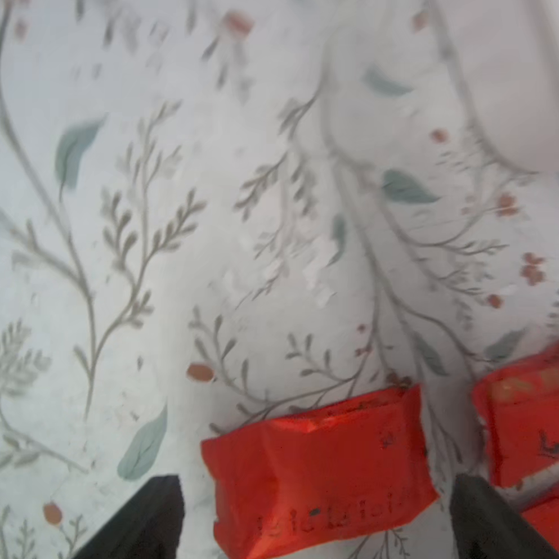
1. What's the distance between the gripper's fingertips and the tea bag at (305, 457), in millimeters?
62 millimeters
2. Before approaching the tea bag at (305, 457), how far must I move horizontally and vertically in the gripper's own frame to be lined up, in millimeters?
5 millimeters to the left / 40 millimeters down
